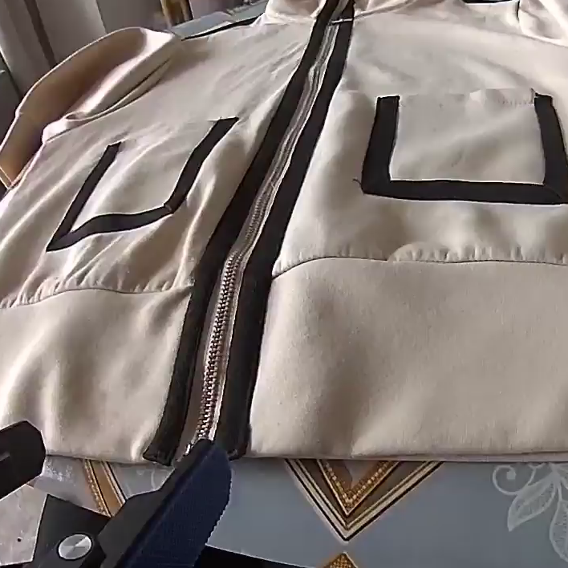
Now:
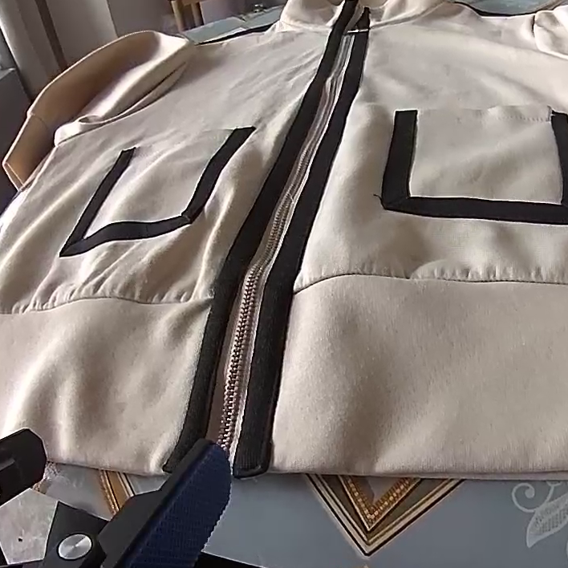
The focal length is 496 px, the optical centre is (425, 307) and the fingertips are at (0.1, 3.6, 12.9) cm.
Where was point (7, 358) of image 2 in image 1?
out of view
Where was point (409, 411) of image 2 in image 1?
[387, 394]
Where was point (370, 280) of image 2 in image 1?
[347, 263]
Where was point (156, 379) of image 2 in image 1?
[137, 367]
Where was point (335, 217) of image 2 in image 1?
[314, 203]
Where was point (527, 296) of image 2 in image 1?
[507, 276]
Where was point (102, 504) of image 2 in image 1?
[87, 494]
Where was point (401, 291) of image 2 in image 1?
[378, 273]
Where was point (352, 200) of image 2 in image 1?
[331, 185]
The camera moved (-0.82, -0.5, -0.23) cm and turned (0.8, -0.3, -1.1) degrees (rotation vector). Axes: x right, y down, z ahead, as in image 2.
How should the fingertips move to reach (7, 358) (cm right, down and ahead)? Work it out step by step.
In image 1: out of view, so can't triangulate
Depth ≈ 20.7 cm
Right of the camera ≈ -24.0 cm
Down from the camera ≈ 2.9 cm
From the fingertips = (right, down, depth) - fingertips = (-24.0, 2.9, 20.7) - (0.1, 3.6, 12.9) = (-24.1, -0.7, 7.8) cm
If I closed now, would that point be between the fingertips? no
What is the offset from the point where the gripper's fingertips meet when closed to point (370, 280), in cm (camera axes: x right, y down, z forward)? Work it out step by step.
In image 1: (347, 263)
Lens distortion: small
Without the rotation = (347, 263) rotated by (-0.8, 0.3, 1.1) degrees = (351, 269)
Shift in x = 351 - 370 = -19 px
Pixels from centre = 351 - 425 = -74 px
Depth = (focal length · move right - pixels from centre · move ahead) / shift = (496 · (-0.82) - (-74) · (-0.23)) / (-19) = (-406.72 - 17.02) / (-19) = -423.74 / (-19) = 22.3 cm
Right of the camera = (x - centre x) · depth / focal length = (370 - 425) · 22.3 / 496 = -2.5 cm
Down from the camera = (y - centre y) · depth / focal length = (280 - 307) · 22.3 / 496 = -1.2 cm
From the fingertips = (right, down, depth) - fingertips = (-2.5, -1.2, 22.3) - (0.1, 3.6, 12.9) = (-2.6, -4.8, 9.4) cm
If I closed now, would that point be between the fingertips? no
